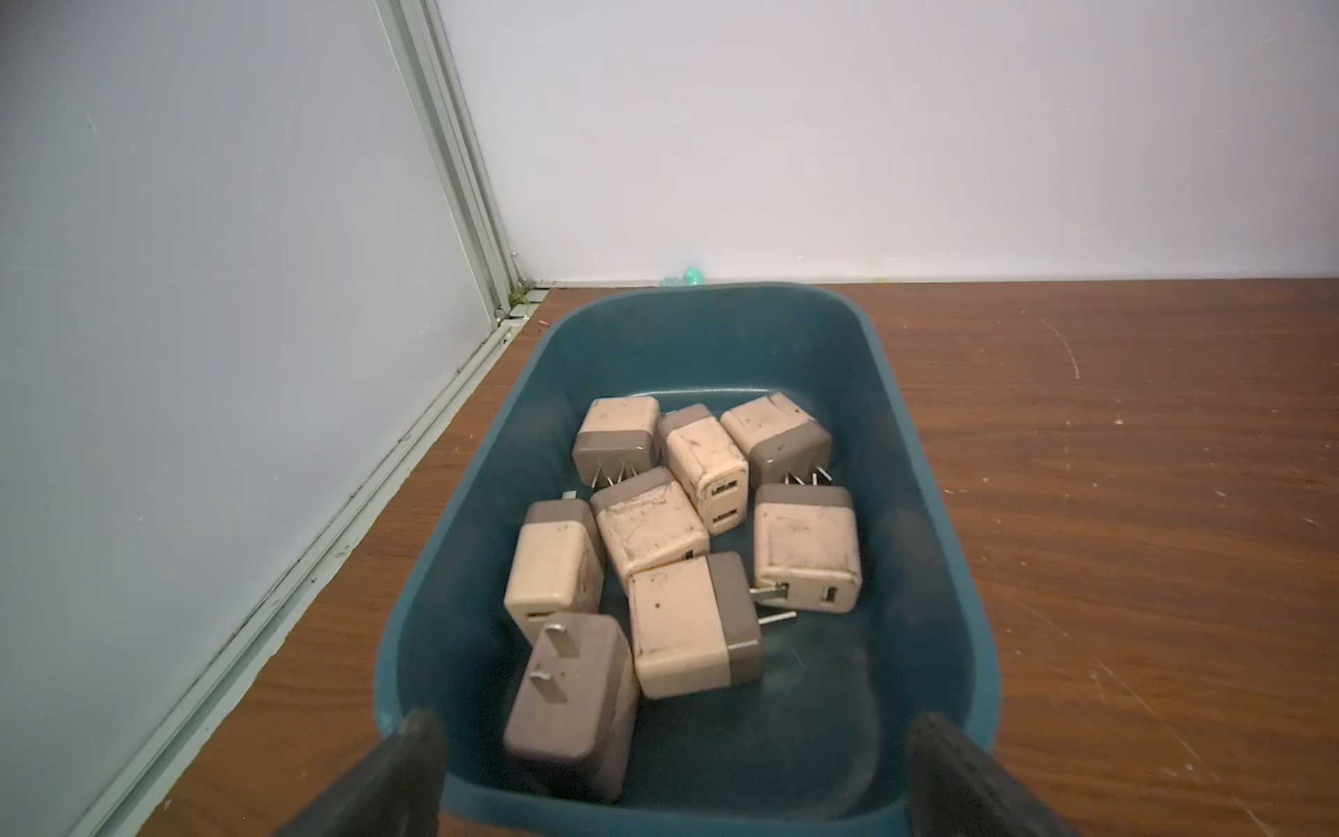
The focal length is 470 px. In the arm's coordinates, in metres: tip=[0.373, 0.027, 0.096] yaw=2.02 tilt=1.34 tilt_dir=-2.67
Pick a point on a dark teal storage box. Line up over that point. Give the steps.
Dark teal storage box: pixel (774, 757)
Spot straight below the gripper: (688, 816)
Offset right in the picture ≈ 0.029 m
Offset up in the picture ≈ 0.015 m
Picture right, in the arm's axes = (cos(yaw), sin(yaw)) = (cos(2.02), sin(2.02)) = (-0.434, 0.901)
Picture up, in the arm's axes = (-sin(yaw), cos(yaw)) = (-0.901, -0.434)
Move = offset right × picture right + offset up × picture up = 0.029 × (-0.434, 0.901) + 0.015 × (-0.901, -0.434) = (-0.026, 0.020) m
New position = tip + move = (0.373, 0.027) + (-0.026, 0.020) = (0.347, 0.047) m
Distance to move = √((-0.026)² + 0.020²) = 0.033 m
Lined up before moving (within 0.02 m)? 0.033 ≥ 0.02, so no
